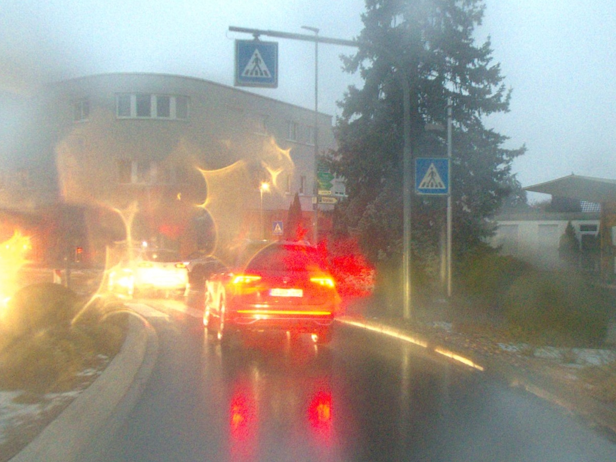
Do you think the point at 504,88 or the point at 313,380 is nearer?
the point at 313,380

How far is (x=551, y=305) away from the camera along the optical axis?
1416 centimetres

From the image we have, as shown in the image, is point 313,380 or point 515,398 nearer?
point 515,398

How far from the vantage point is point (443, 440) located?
17.6 metres

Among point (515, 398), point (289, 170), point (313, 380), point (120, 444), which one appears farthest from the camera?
point (289, 170)

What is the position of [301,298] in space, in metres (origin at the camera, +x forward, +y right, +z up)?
(12.62, -0.09, -0.97)

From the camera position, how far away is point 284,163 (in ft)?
188

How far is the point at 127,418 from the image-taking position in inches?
305

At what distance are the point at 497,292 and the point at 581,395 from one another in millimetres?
13040

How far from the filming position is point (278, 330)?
1242cm

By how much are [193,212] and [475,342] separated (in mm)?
33507

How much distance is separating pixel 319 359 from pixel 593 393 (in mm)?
4920

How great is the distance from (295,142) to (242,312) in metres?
47.0

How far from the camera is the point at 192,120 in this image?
48.5 m

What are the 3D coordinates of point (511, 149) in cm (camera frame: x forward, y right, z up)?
(3036, 752, 289)

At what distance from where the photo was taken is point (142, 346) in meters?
12.3

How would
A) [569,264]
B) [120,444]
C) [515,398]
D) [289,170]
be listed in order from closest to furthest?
[120,444] → [515,398] → [569,264] → [289,170]

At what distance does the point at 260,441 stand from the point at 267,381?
84 centimetres

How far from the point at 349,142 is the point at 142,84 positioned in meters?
22.3

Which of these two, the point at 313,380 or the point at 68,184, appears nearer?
the point at 313,380

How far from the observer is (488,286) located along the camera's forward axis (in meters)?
21.2

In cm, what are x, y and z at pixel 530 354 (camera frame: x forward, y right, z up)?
(1212, 331, -175)

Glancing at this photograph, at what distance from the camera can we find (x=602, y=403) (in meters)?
7.81
